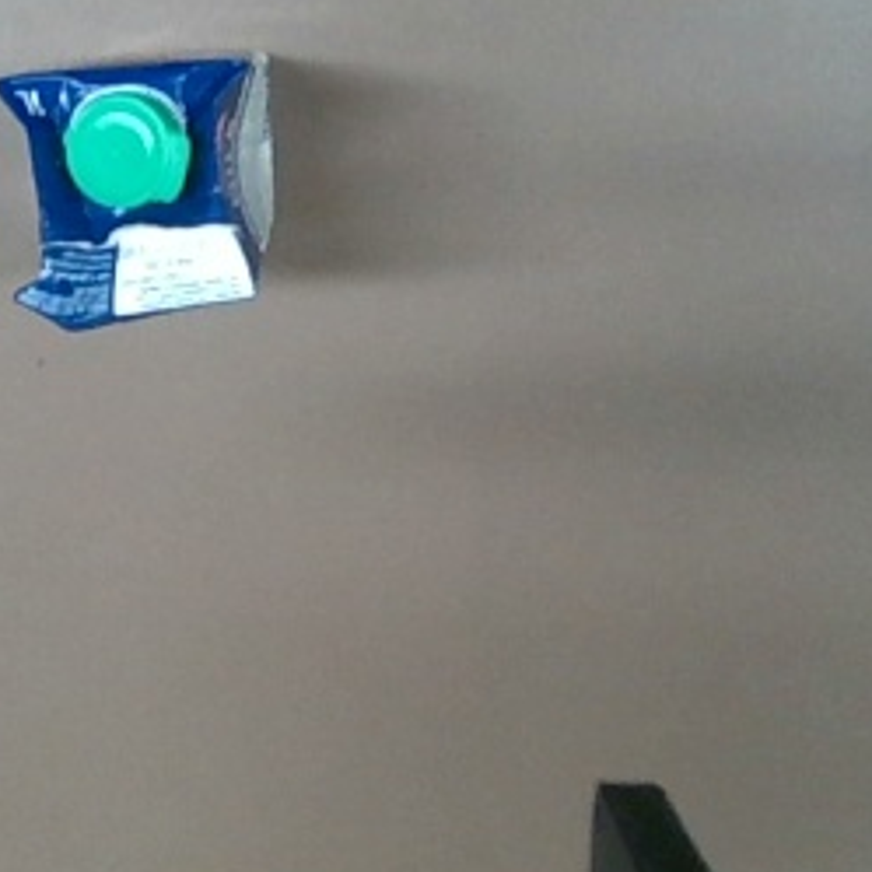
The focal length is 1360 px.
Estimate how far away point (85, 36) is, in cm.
55.2
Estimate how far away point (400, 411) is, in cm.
58.6
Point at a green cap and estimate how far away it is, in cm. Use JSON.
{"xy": [124, 138], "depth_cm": 36.2}
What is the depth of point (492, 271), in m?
0.574
